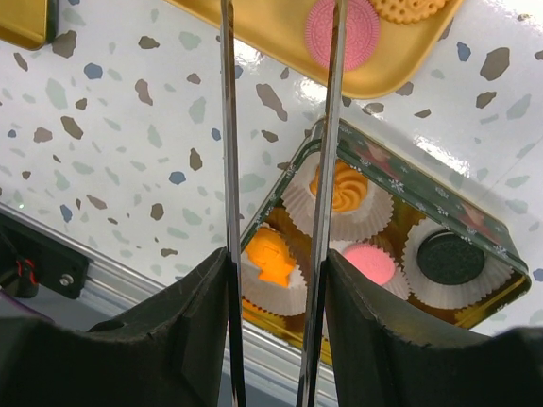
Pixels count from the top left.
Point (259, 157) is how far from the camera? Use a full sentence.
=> The z-distance from the camera to point (259, 157) is 28.6 centimetres.
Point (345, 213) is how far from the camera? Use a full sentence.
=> The z-distance from the camera to point (345, 213) is 28.0 centimetres.
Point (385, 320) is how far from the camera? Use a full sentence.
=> The z-distance from the camera to point (385, 320) is 7.7 centimetres.
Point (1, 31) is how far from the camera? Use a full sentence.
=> The z-distance from the camera to point (1, 31) is 27.0 centimetres.
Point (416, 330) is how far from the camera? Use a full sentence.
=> The z-distance from the camera to point (416, 330) is 6.8 centimetres.
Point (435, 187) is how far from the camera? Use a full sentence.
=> The z-distance from the camera to point (435, 187) is 25.3 centimetres.
